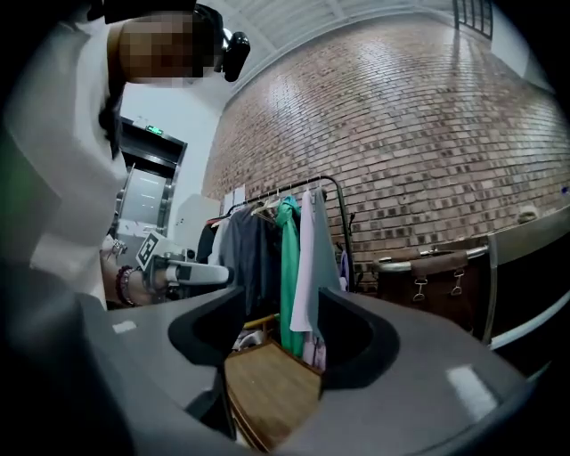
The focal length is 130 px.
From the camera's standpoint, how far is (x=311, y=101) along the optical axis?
1.11 m

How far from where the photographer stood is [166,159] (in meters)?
1.95

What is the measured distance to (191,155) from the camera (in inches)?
87.90

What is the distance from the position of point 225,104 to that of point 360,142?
406.7 cm

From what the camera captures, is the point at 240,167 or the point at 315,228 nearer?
the point at 315,228

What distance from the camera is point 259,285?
0.79 m

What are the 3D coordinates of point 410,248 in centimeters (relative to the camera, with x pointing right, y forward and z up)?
(67.6, 57.4, -13.4)

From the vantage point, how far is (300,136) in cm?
112.2

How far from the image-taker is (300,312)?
0.41 metres

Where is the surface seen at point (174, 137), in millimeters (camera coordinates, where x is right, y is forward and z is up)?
(-2232, 1981, 1741)

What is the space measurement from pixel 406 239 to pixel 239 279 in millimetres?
969

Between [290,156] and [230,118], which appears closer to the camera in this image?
[290,156]

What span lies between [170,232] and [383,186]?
2.82m

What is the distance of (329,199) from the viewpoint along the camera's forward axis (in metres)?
0.89

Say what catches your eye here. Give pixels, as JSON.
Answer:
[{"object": "brick wall", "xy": [400, 117]}]

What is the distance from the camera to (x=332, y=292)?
7.6 cm

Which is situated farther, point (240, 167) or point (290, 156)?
point (240, 167)

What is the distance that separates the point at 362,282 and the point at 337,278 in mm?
464
